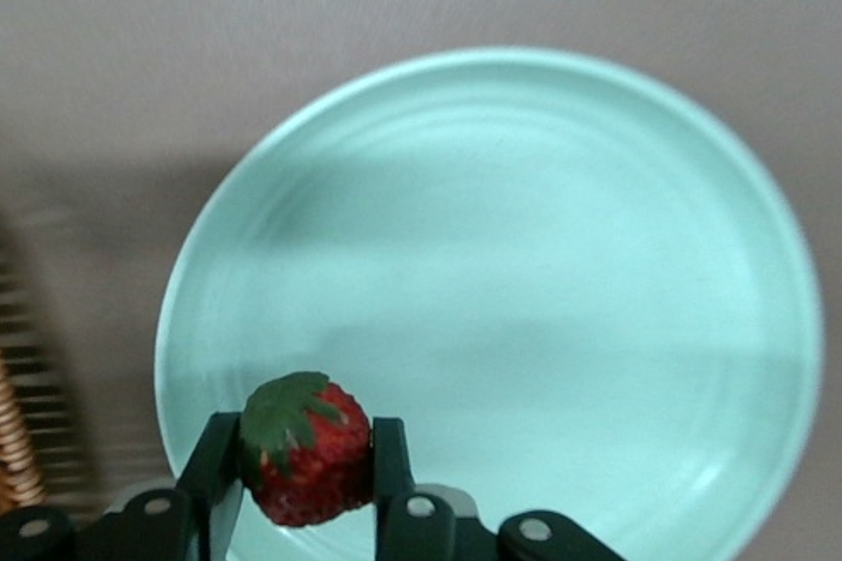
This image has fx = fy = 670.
Prompt: What gripper opening do I need for the strawberry at (303, 428)? No need to be exact. Use a full sentence.
Response: A gripper closing on the strawberry at (303, 428) needs an opening of about 27 mm.

Prompt: Which is the more faraway one, the pale mint plate at (548, 269) or the strawberry at (303, 428)? Use a full sentence.
Response: In this photo, of the pale mint plate at (548, 269) and the strawberry at (303, 428), the more distant one is the pale mint plate.

Prompt: Between the pale mint plate at (548, 269) and the strawberry at (303, 428), how far is it? No need to be exact. Use a full sentence.
Response: A straight line from the strawberry at (303, 428) to the pale mint plate at (548, 269) would be 107 mm long.

